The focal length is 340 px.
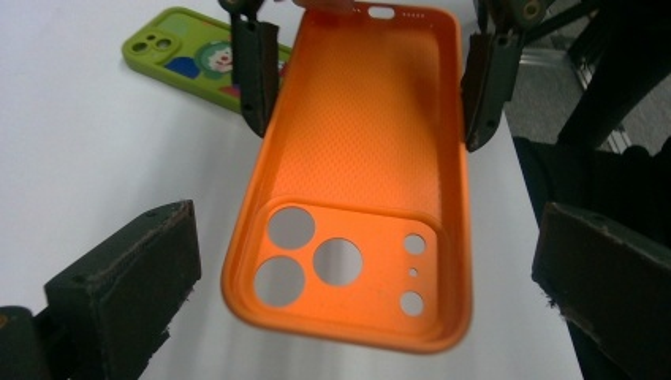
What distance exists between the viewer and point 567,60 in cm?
141.7

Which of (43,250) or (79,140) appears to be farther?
(79,140)

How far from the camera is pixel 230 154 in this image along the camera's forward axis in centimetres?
24.8

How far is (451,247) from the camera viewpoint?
0.116 m

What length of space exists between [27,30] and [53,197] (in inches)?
6.73

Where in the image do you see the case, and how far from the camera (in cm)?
(356, 197), 12.9 cm

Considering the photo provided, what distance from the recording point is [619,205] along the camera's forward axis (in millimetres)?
345

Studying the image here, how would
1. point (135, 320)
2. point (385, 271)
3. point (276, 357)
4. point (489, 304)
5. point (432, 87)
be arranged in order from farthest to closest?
1. point (489, 304)
2. point (276, 357)
3. point (432, 87)
4. point (385, 271)
5. point (135, 320)

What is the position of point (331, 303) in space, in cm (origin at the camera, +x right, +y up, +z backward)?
(-0.1, -3.6, -10.8)

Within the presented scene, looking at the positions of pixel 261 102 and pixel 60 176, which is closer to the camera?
pixel 261 102

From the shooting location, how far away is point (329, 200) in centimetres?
12.7

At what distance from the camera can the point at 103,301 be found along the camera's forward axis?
54mm

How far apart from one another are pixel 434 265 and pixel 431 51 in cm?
10.2

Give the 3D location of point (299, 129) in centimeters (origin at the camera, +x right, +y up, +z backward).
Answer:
(-1.5, 2.5, -14.2)

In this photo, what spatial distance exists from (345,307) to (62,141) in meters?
0.246

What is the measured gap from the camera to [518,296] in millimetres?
219

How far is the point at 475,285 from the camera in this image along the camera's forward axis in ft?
0.719

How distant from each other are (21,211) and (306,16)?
8.34 inches
